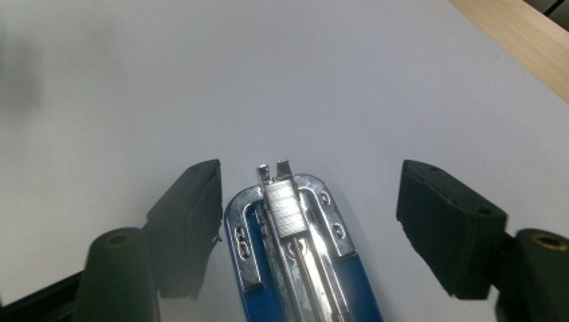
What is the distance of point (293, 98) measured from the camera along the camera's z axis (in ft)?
0.657

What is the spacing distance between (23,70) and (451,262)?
298 mm

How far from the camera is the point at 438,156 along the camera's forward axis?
0.174 meters

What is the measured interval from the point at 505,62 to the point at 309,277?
21.9 cm

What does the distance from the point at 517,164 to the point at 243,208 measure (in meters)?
0.161

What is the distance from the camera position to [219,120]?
19.2 centimetres

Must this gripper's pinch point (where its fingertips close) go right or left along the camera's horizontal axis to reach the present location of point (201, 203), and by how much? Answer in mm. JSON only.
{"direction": "left", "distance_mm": 31}

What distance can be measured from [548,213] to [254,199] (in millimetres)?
156

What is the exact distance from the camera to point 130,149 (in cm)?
18.1

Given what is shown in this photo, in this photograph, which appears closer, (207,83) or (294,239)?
(294,239)

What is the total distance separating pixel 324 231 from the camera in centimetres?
13.6

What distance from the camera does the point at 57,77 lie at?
217 millimetres

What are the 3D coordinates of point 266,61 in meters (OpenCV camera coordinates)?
(-0.013, -0.075, 0.220)

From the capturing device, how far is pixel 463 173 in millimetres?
167

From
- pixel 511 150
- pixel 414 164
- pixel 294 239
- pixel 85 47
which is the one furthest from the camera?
pixel 85 47

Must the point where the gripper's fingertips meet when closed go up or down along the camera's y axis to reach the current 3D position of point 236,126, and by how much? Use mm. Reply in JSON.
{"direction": "up", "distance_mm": 28}

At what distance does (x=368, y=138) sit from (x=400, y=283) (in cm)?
8.5

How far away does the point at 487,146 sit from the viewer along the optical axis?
177 millimetres

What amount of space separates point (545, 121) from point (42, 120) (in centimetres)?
33.1

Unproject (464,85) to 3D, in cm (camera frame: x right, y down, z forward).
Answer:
(12.7, -5.3, 20.4)

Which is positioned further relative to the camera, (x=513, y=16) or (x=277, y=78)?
(x=513, y=16)

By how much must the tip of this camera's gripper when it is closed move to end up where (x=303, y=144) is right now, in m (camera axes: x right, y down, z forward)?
(0.003, -0.017, 0.068)

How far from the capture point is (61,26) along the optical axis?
249mm

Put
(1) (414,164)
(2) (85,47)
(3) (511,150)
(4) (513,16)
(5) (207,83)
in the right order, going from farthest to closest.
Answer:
(4) (513,16) > (2) (85,47) > (5) (207,83) > (3) (511,150) > (1) (414,164)

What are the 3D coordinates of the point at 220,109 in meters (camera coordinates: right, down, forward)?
(-0.043, -0.034, 0.197)

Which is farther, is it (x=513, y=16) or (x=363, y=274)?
(x=513, y=16)

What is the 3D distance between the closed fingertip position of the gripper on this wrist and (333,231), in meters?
0.038
